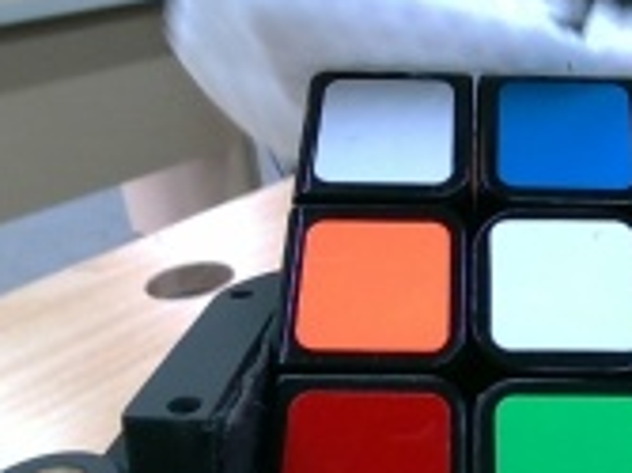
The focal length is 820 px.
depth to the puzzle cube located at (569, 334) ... 8.2 cm
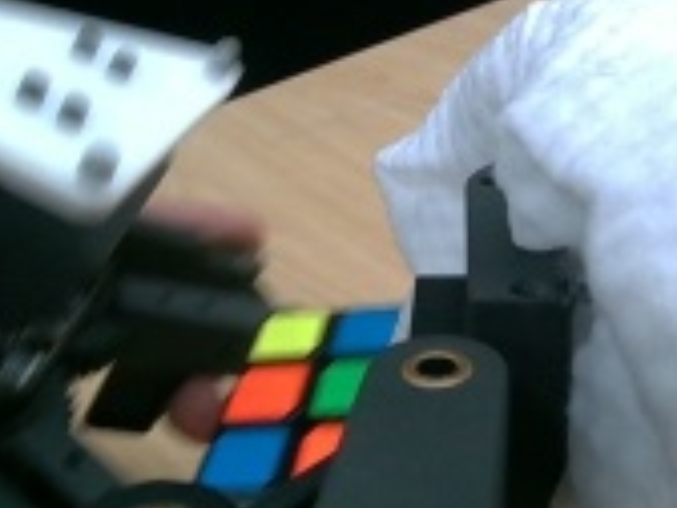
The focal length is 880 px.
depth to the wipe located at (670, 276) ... 6.4 cm
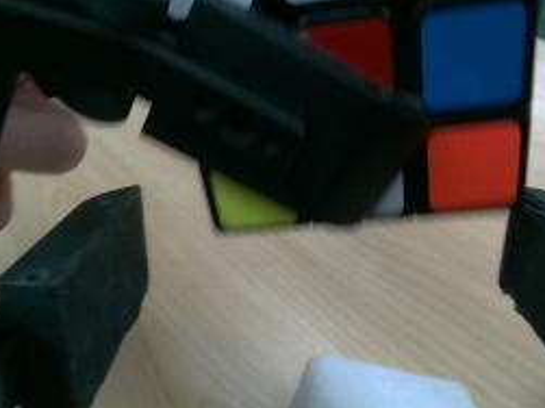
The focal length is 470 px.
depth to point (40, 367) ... 8.1 cm
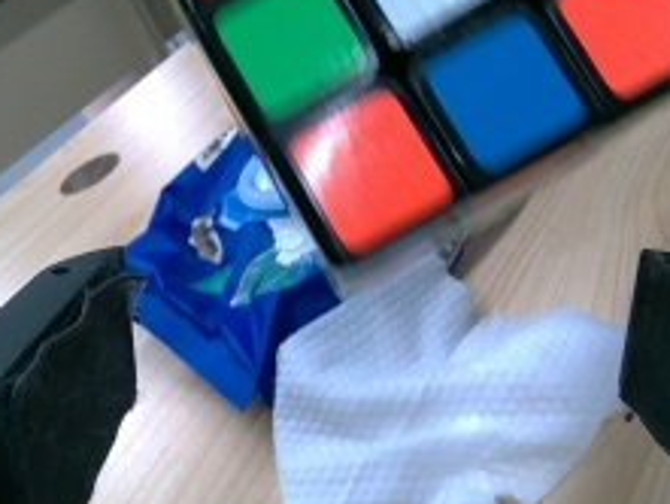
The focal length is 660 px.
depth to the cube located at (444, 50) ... 12.8 cm
